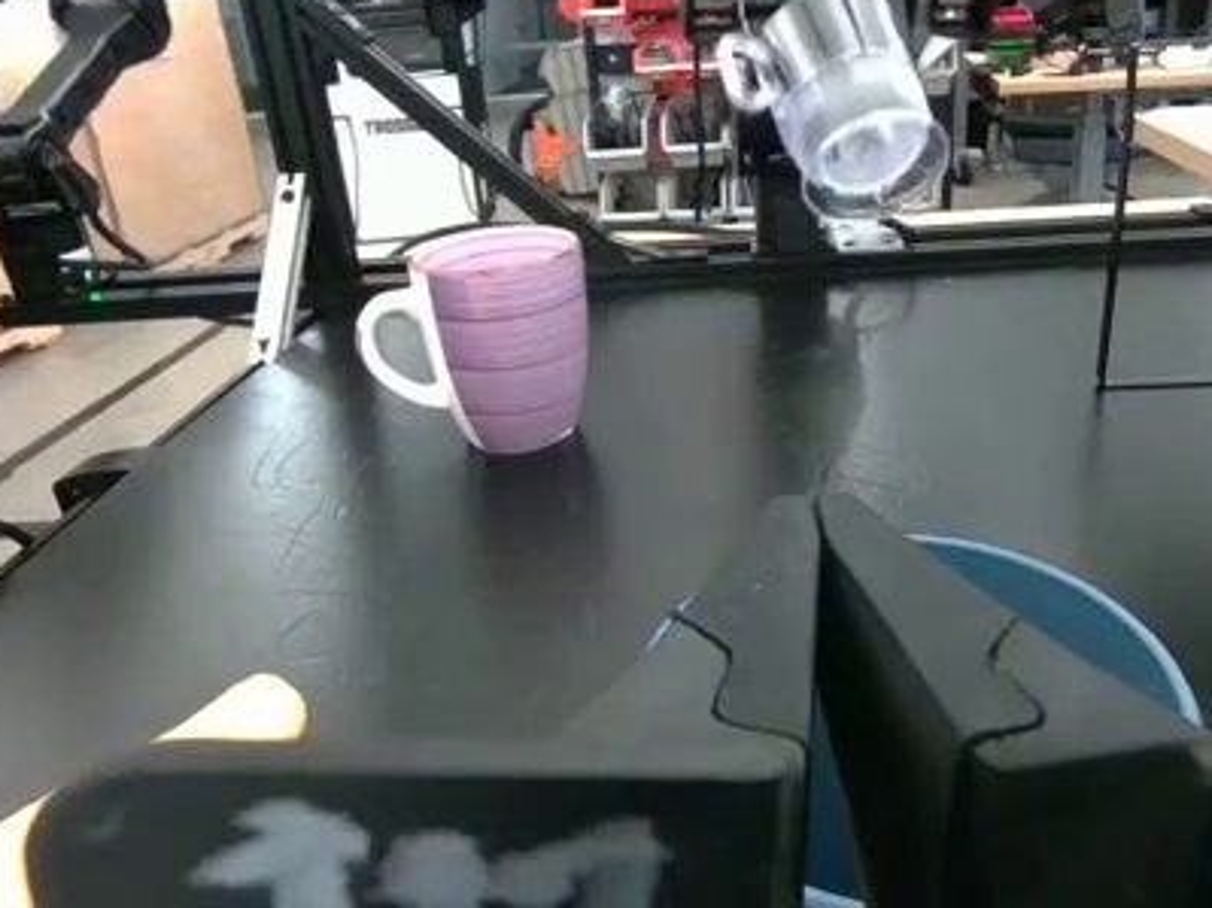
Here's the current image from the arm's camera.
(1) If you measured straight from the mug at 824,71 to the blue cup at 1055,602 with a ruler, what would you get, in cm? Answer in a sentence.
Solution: distance from the mug at 824,71 to the blue cup at 1055,602 is roughly 32.2 cm
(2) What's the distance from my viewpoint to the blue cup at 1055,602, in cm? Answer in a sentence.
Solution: Relative to the camera, the blue cup at 1055,602 sits at a depth of 17.1 cm.
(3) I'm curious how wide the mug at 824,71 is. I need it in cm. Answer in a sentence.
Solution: The span of the mug at 824,71 from edge to edge is 6.7 cm.
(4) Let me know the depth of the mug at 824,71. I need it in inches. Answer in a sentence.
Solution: The mug at 824,71 lies at roughly 17.4 in from the camera.
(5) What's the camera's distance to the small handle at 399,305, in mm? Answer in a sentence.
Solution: The small handle at 399,305 has a depth from the camera of 514 mm.
